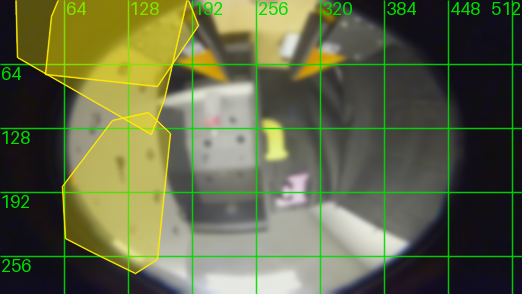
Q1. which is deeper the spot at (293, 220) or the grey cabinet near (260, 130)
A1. The spot at (293, 220).

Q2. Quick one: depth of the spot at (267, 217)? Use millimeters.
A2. 441 mm.

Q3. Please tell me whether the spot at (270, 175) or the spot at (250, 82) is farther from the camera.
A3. The spot at (270, 175).

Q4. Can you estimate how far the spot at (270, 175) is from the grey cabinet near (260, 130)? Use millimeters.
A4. 669 mm.

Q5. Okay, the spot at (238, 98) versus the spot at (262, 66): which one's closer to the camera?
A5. The spot at (238, 98).

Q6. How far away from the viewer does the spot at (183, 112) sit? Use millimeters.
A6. 585 mm.

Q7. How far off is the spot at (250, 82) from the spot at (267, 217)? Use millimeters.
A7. 567 mm.

